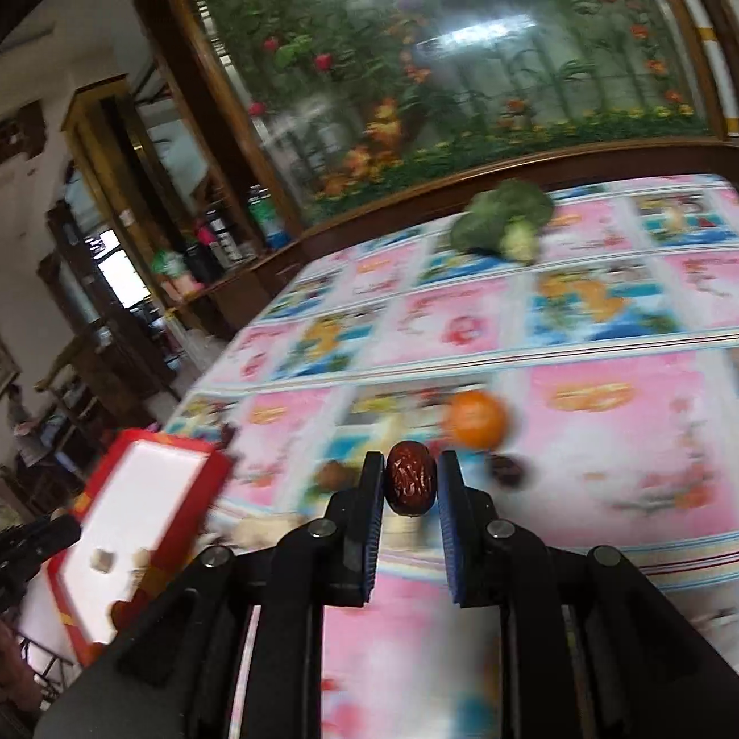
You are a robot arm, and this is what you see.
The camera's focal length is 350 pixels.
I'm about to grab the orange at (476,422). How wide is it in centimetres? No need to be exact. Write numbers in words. three centimetres
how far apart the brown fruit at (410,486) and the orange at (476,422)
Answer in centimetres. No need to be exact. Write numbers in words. eight centimetres
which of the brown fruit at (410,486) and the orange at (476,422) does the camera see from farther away the orange
